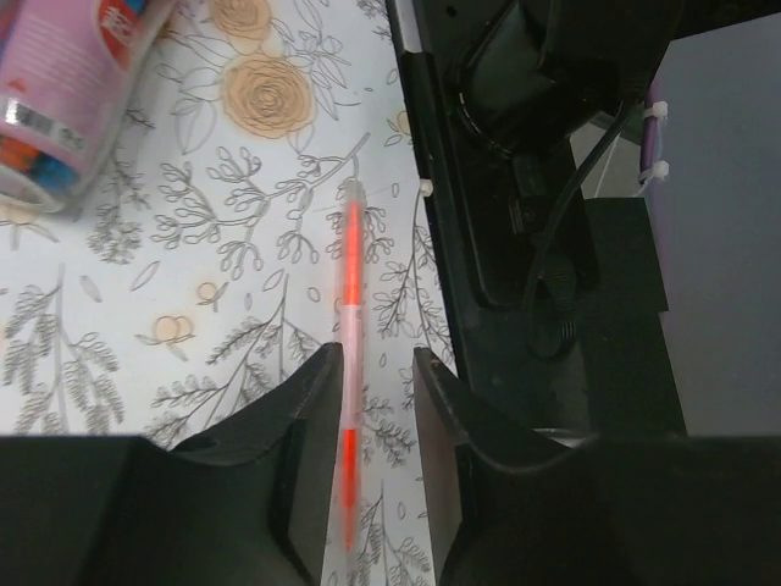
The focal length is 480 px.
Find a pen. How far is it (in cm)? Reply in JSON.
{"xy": [350, 320], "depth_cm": 19.1}
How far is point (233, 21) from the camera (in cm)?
20.7
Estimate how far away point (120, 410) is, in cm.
16.8
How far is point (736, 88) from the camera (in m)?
0.306
